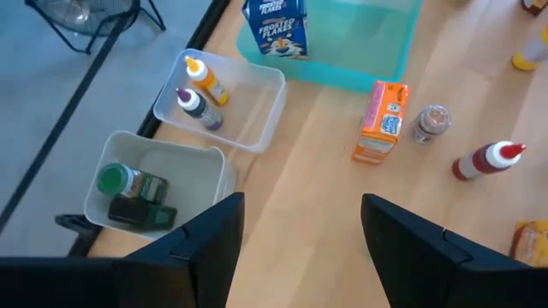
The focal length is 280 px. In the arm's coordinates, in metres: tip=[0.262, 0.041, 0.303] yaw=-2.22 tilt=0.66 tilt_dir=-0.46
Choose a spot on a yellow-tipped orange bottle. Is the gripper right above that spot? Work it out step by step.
Yellow-tipped orange bottle: pixel (206, 81)
Spot straight below the gripper: (315, 231)
Gap right in the picture ≈ -0.150 m
Gap up in the picture ≈ 0.215 m
Picture right, in the arm's axes = (cos(yaw), sin(yaw)) = (cos(-2.22), sin(-2.22)) = (-0.605, -0.797)
Picture up, in the arm's axes = (-sin(yaw), cos(yaw)) = (0.797, -0.605)
Move = gap right × picture right + gap up × picture up = -0.150 × (-0.605, -0.797) + 0.215 × (0.797, -0.605) = (0.262, -0.011) m
Goal = tip + move = (0.262, 0.041) + (0.262, -0.011) = (0.524, 0.030) m
Distance to move = √(0.262² + (-0.011)²) = 0.262 m
Lined up (within 0.02 m)? 0.262 ≥ 0.02, so no
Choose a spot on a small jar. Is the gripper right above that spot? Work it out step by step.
Small jar: pixel (122, 180)
Spot straight below the gripper: (315, 231)
Gap right in the picture ≈ -0.247 m
Gap up in the picture ≈ 0.062 m
Picture right, in the arm's axes = (cos(yaw), sin(yaw)) = (cos(-2.22), sin(-2.22)) = (-0.605, -0.797)
Picture up, in the arm's axes = (-sin(yaw), cos(yaw)) = (0.797, -0.605)
Move = gap right × picture right + gap up × picture up = -0.247 × (-0.605, -0.797) + 0.062 × (0.797, -0.605) = (0.199, 0.159) m
Goal = tip + move = (0.262, 0.041) + (0.199, 0.159) = (0.461, 0.200) m
Distance to move = √(0.199² + 0.159²) = 0.255 m
Lined up (within 0.02 m)? 0.255 ≥ 0.02, so no
